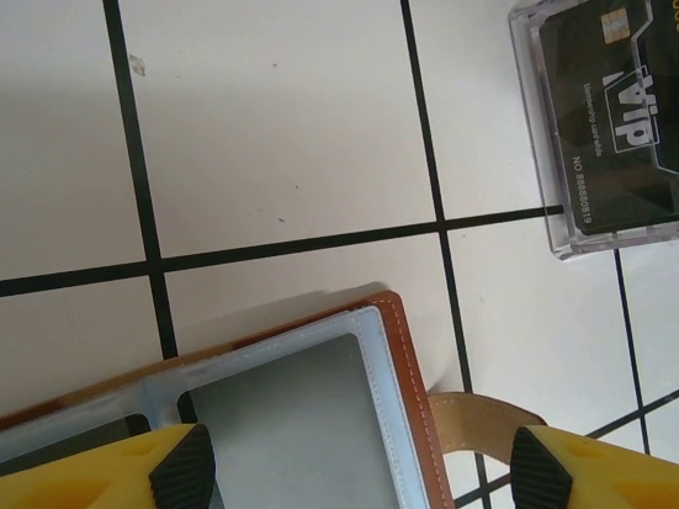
Question: Is it point (67,279) or point (386,314) that's closer to the camera?
Options: point (67,279) | point (386,314)
Answer: point (67,279)

Question: Is it point (99,386) or point (270,192) that's closer to the camera?
Options: point (99,386) | point (270,192)
Answer: point (99,386)

Question: Need depth of point (551,323) from the camera.
Options: 16.9 inches | 7.9 inches
Answer: 7.9 inches

Question: At what distance from the camera does point (528,258) appear?
Options: 7.8 inches | 3.7 inches
Answer: 7.8 inches

